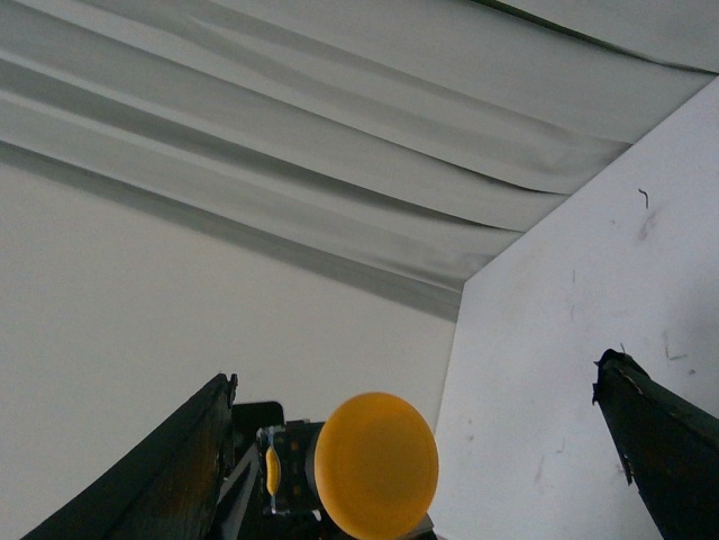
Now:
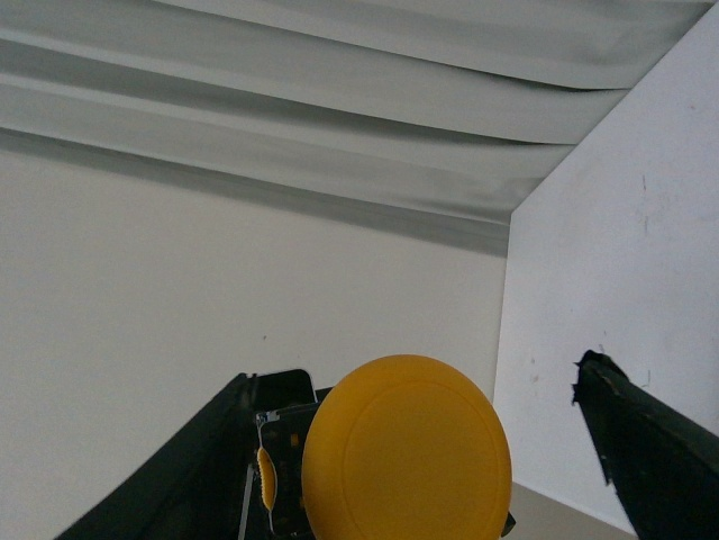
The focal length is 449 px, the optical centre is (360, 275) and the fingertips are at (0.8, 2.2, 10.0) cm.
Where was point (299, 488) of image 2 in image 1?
[298, 479]
